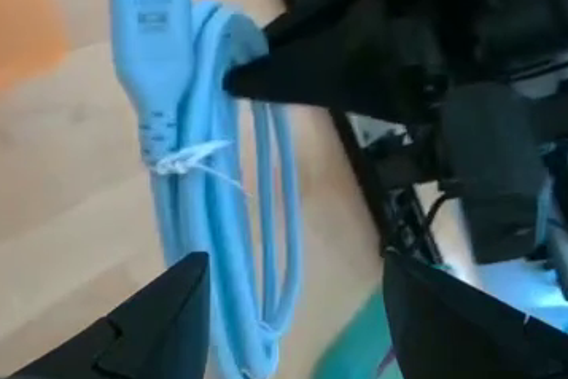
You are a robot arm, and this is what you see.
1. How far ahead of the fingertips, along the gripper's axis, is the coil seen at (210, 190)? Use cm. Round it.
Around 3 cm.
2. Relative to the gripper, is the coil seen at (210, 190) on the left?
Yep.
